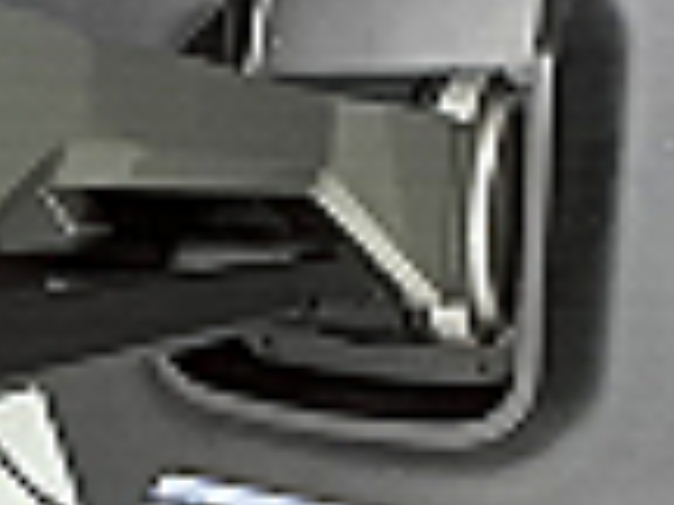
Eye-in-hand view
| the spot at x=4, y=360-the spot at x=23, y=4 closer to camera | The spot at x=4, y=360. |
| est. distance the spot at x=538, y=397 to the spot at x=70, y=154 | 26 cm. |
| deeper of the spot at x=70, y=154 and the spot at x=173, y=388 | The spot at x=173, y=388. |
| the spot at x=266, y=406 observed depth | 42 cm. |
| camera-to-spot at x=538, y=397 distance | 38 cm. |
